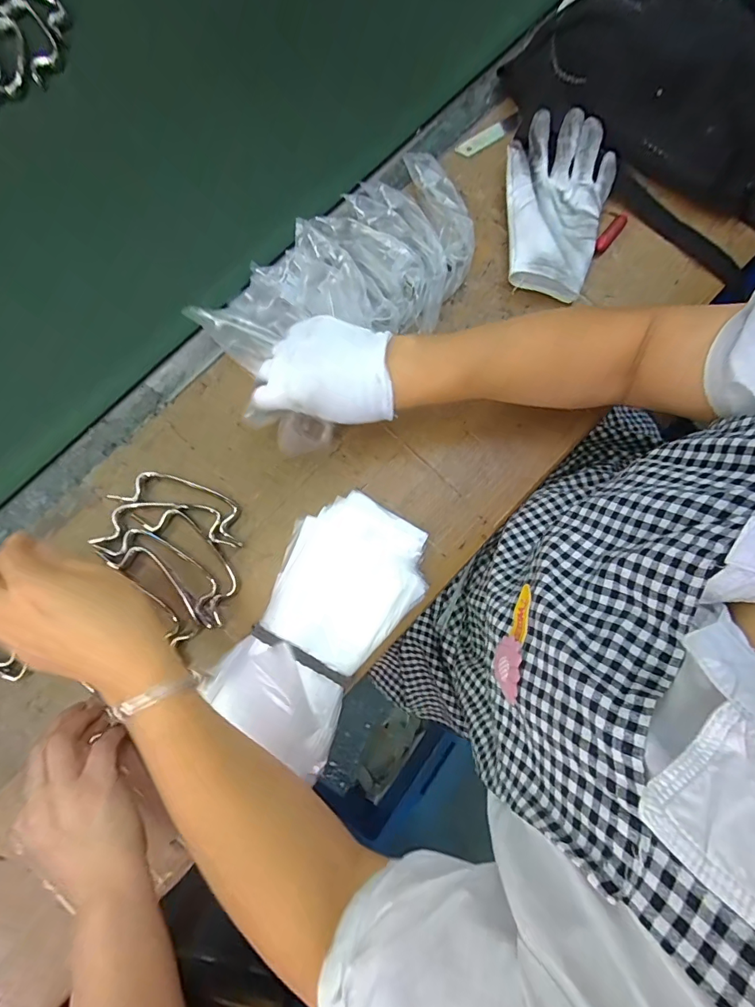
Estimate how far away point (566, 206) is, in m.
0.429
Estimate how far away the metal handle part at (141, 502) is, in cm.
41.4
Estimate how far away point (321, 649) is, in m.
0.380
